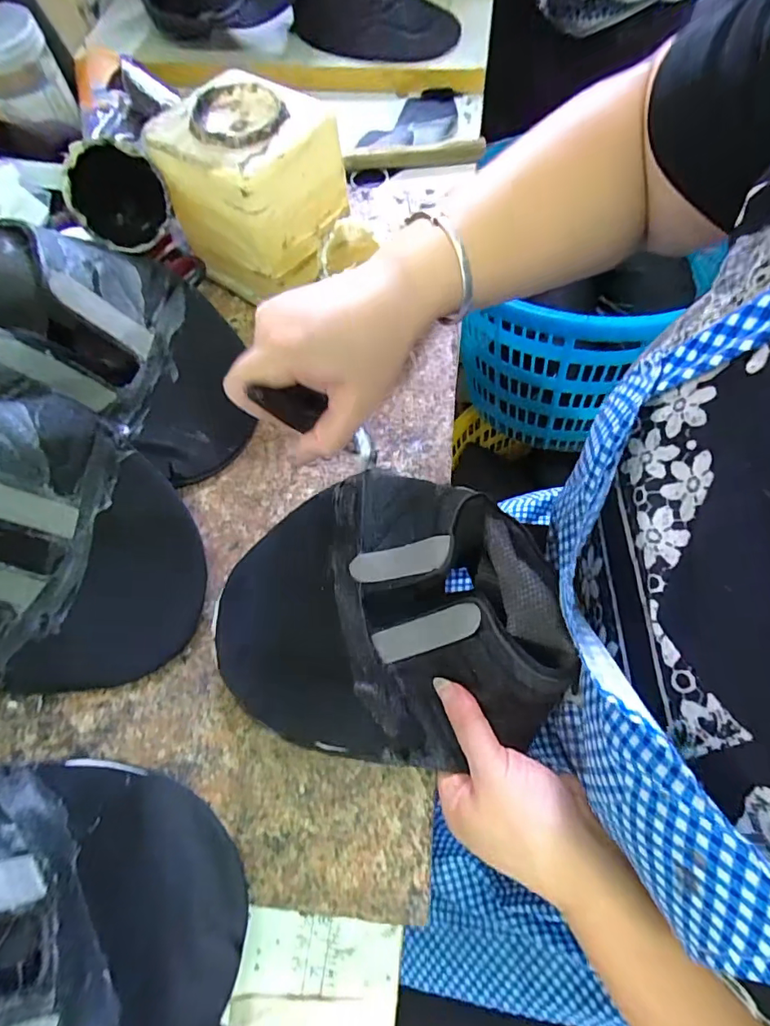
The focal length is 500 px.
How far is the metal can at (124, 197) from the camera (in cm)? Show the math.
Edges: (117, 142), (117, 251)
Physical size: about 8.8 cm
Size in the image = 251 - 142 = 109 px
Depth = focal length * physical size / size in the image = 500 * 8.8 / 109 = 40.4 cm
